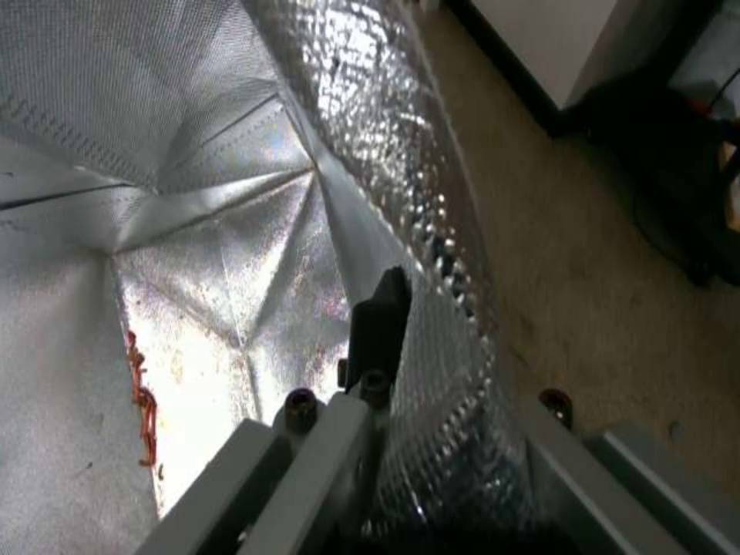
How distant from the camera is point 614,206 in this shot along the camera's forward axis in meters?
0.796

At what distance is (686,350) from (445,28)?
760 millimetres

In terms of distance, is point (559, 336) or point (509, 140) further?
point (509, 140)

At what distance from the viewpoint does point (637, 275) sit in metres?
0.733

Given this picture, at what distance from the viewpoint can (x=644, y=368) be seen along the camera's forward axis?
2.140 ft

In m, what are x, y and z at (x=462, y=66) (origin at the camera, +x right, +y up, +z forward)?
(0.225, 0.392, 0.916)

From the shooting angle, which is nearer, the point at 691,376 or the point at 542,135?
the point at 691,376

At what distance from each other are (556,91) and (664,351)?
452 mm

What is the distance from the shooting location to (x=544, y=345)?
0.641 m

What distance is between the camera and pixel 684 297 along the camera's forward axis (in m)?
0.727

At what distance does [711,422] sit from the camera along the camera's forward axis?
628 mm

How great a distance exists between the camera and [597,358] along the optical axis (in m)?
0.645

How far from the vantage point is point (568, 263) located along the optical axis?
72.1 cm

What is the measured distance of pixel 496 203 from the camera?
75.7 centimetres

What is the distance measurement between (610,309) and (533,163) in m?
0.280

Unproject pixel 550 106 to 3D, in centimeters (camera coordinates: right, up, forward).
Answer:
(40.6, 29.2, 83.7)

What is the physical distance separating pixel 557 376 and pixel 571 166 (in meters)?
0.398

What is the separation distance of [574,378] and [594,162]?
0.427 meters

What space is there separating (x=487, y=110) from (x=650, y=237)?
399 mm

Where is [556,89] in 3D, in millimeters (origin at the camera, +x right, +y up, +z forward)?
(409, 314, 815)
